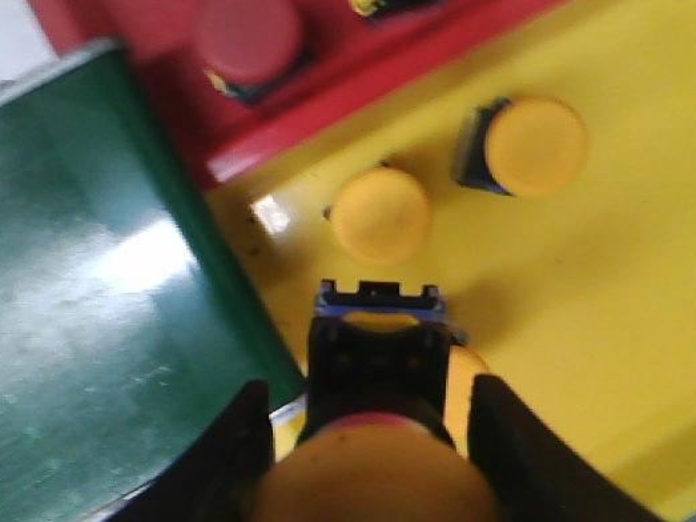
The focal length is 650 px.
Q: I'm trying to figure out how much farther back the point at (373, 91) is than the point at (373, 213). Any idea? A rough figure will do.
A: about 4 cm
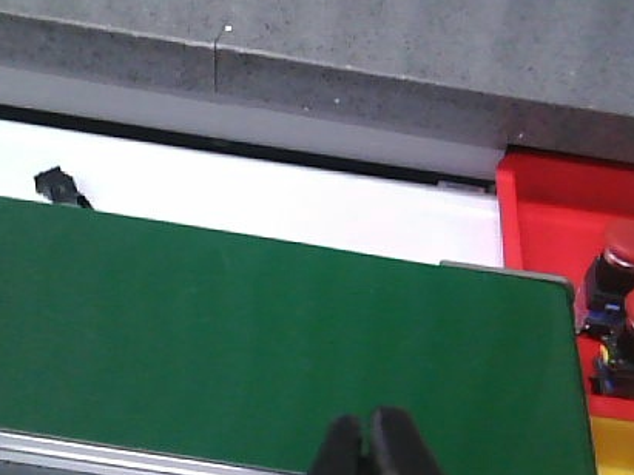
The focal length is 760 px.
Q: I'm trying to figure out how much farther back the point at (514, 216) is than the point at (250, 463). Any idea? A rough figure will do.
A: about 22 cm
